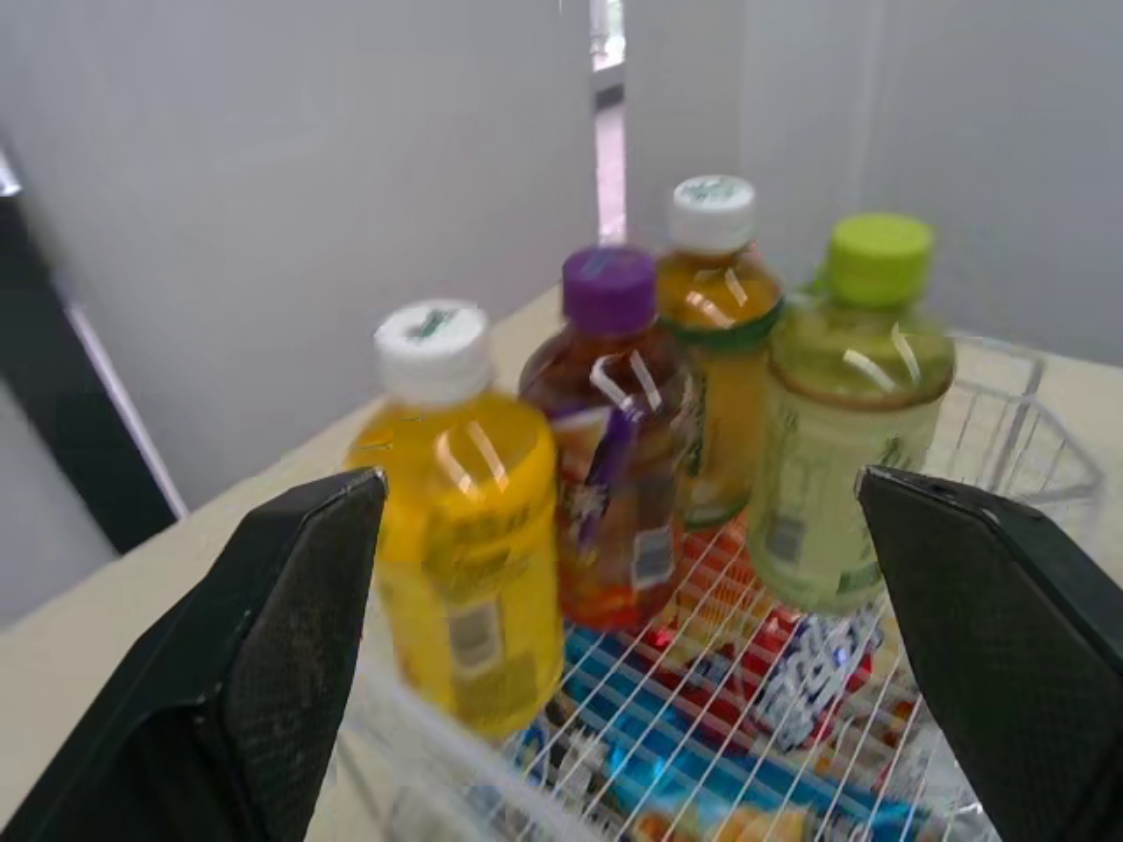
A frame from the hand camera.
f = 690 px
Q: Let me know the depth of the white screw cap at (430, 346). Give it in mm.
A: 181
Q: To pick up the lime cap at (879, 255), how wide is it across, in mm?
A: 30
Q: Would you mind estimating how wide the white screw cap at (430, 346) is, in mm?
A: 30
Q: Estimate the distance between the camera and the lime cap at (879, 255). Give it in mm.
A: 206
